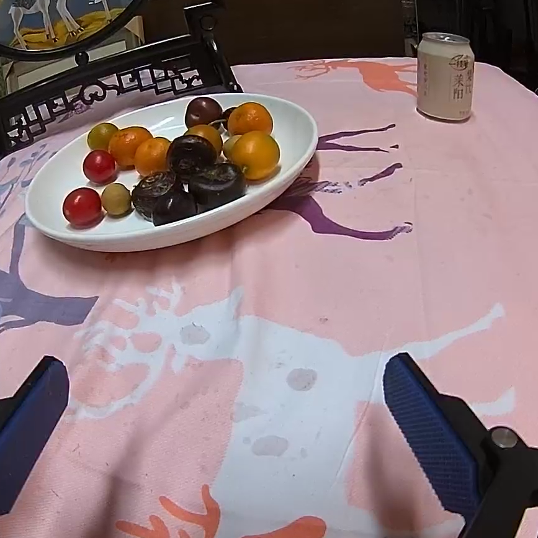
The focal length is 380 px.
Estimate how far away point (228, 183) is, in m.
0.258
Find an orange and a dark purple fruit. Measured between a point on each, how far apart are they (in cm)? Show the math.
Orange: pixel (246, 118), depth ≈ 31.7 cm
Dark purple fruit: pixel (156, 185), depth ≈ 27.2 cm
Difference across the image ≈ 9.5 cm
Depth difference = 31.7 − 27.2 = 4.5 cm
Distance = √(difference across the image² + depth difference²) = √(9.5² + 4.5²) = 10.5 cm
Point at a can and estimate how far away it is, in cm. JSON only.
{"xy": [445, 59], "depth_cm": 30.2}
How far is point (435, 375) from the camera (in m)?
0.153
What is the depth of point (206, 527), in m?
0.123
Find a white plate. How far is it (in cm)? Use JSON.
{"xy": [294, 131], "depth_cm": 32.0}
